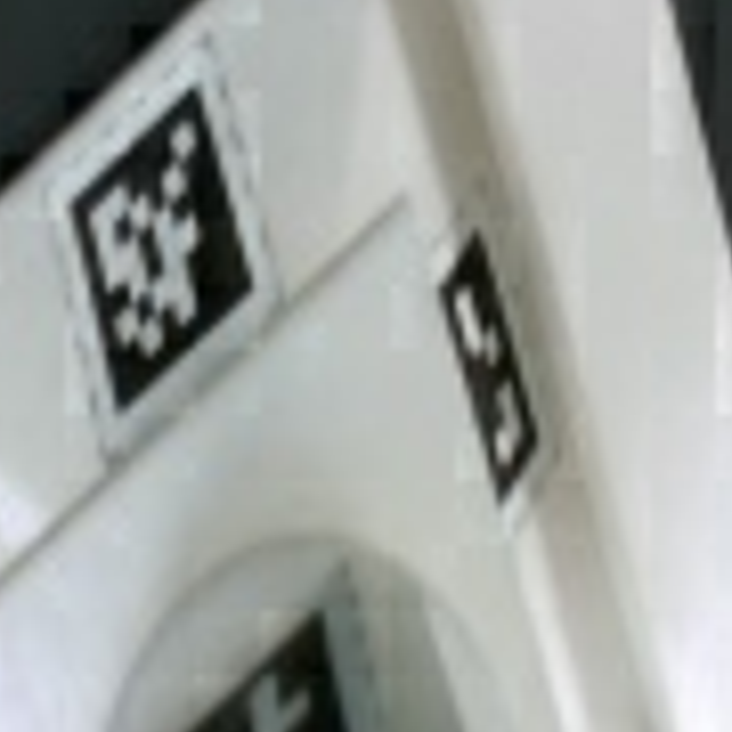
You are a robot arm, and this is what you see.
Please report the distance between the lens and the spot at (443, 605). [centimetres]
13.2
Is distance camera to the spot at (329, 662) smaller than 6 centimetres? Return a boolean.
False
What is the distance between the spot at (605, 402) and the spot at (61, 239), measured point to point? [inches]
2.9
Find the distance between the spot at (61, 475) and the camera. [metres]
0.168
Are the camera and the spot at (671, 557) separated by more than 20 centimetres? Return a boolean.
False
